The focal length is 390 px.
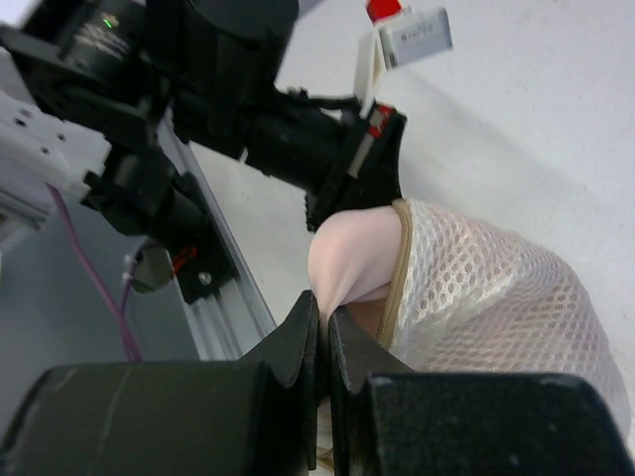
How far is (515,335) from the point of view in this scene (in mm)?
161

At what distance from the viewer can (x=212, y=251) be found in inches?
18.05

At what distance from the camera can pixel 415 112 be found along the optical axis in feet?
1.45

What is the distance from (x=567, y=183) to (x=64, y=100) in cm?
37.9

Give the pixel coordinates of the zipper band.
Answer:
[399,268]

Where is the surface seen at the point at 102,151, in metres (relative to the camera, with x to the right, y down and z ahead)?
(-0.205, -0.086, 0.356)

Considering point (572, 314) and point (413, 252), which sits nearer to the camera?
point (413, 252)

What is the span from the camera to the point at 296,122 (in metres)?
0.25

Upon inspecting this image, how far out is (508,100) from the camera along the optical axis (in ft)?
1.31

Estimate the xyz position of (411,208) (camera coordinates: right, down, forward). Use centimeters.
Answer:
(3.2, -1.3, 14.4)

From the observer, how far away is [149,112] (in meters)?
0.23

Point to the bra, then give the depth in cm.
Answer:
(352, 263), 12.8 cm

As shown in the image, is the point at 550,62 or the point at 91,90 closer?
the point at 91,90

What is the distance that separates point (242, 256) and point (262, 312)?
8.0 cm

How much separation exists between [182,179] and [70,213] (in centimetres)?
25.8

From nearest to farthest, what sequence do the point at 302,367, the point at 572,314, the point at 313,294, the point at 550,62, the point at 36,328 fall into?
the point at 302,367 → the point at 313,294 → the point at 572,314 → the point at 550,62 → the point at 36,328

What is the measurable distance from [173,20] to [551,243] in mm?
312

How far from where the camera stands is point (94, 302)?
1.716 ft

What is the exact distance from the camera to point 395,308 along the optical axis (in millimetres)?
137
